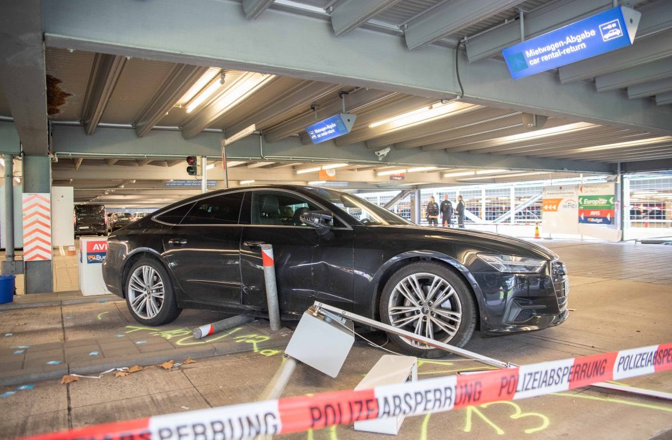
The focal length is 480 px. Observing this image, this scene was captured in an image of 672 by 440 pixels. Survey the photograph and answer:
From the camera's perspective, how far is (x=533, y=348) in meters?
4.42

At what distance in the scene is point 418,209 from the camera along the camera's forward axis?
100ft

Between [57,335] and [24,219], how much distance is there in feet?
13.2

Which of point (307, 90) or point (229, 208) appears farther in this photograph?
point (307, 90)

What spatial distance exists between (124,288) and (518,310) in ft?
14.2

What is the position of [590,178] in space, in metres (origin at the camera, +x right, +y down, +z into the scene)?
(13.71, -2.22, 25.89)

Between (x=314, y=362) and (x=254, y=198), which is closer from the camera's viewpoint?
(x=314, y=362)

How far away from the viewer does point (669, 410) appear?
3.09m

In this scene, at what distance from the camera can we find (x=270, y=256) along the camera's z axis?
4492 millimetres

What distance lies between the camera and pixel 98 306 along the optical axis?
674 centimetres

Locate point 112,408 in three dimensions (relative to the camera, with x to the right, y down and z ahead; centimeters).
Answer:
(-146, 123, 309)

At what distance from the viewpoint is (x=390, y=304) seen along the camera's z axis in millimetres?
4186

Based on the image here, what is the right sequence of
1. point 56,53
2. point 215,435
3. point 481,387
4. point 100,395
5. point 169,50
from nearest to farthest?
1. point 215,435
2. point 481,387
3. point 100,395
4. point 169,50
5. point 56,53

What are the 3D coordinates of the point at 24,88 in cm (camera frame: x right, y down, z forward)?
(-298, -126, 456)

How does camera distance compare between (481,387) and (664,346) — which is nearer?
(481,387)

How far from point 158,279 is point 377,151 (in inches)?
353

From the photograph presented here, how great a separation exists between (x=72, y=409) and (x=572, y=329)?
4.73 m

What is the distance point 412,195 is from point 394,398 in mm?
28885

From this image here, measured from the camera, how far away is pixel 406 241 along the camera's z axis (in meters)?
4.22

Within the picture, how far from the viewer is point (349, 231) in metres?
4.44

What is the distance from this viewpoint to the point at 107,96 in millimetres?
7141

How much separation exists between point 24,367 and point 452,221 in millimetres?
20445

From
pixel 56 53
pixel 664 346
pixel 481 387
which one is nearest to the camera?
pixel 481 387
